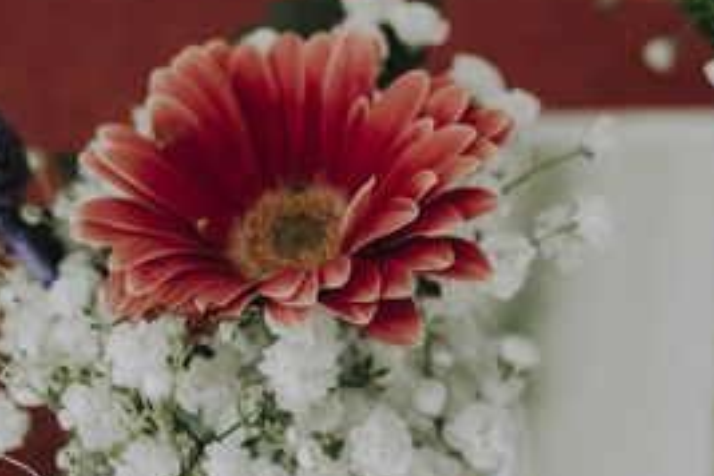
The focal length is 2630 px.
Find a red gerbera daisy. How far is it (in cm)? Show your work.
Position in the image: (290, 188)
Edges: (76, 209), (493, 151)
Apparent span = sqrt((493 - 76)**2 + (209 - 151)**2) = 421 px
Actual span ~ 7.5 cm
Depth = focal length * actual span / apparent span = 2630 * 7.5 / 421 = 46.9 cm
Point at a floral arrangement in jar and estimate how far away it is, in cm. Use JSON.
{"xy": [217, 300], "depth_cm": 44.5}
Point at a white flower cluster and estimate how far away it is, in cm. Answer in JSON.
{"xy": [260, 391], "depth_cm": 47.3}
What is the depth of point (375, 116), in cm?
47.0
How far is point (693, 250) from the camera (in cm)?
74.5
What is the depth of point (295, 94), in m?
0.48
